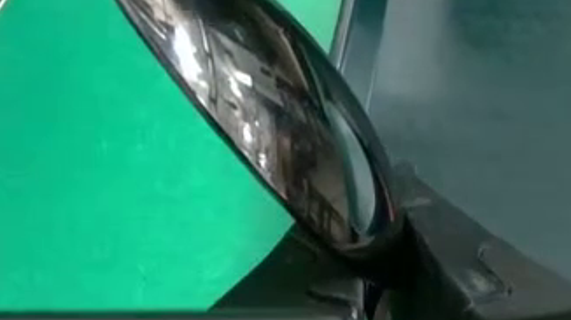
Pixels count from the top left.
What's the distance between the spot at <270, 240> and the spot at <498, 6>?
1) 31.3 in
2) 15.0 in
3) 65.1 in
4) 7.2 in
4
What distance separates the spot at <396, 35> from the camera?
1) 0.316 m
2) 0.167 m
1
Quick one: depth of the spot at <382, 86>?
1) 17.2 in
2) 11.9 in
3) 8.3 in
2
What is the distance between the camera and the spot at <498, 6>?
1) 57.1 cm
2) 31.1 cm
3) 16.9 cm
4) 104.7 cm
2
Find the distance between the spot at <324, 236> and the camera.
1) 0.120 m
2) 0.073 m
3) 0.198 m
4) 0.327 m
2
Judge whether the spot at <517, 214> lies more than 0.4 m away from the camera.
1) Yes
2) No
2
